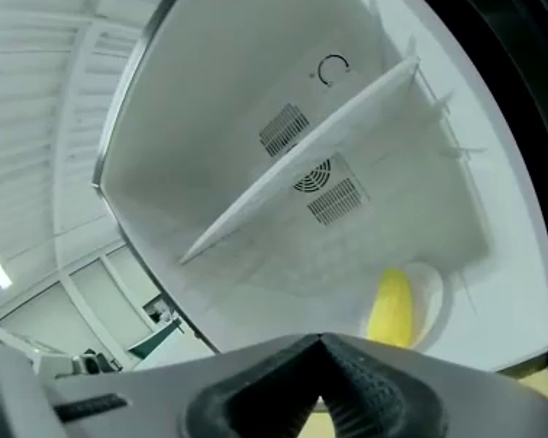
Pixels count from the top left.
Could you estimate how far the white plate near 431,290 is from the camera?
25.0 centimetres
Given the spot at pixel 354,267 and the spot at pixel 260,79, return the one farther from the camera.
The spot at pixel 354,267
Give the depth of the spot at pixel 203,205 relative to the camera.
40.0 centimetres
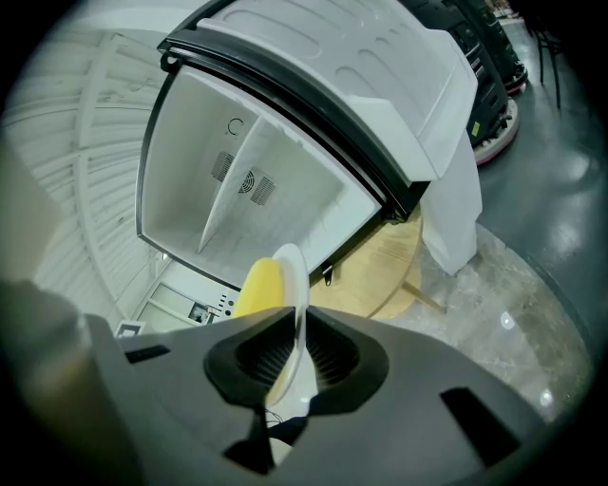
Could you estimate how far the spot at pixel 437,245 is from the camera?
51.2 centimetres
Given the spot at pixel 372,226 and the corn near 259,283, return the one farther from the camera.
The spot at pixel 372,226
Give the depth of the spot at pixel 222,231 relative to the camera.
45.1 centimetres
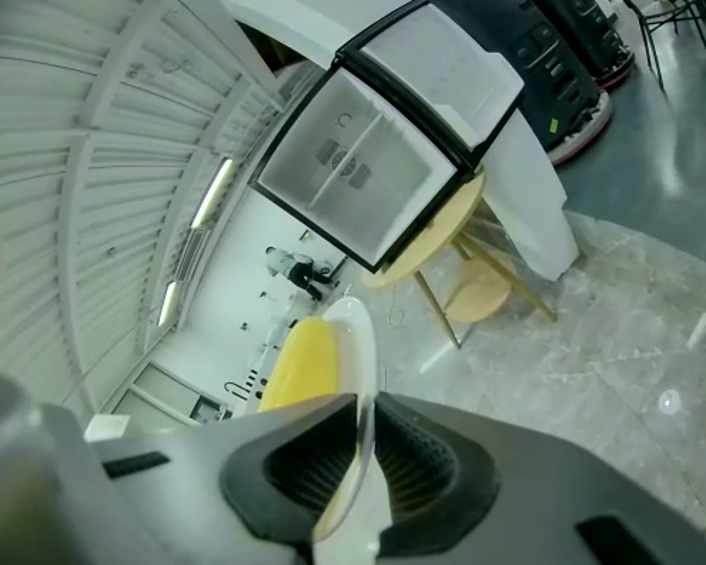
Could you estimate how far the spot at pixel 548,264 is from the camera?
75.0 centimetres
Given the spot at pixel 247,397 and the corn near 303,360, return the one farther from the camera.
The spot at pixel 247,397
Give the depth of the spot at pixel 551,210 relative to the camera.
64.3 centimetres
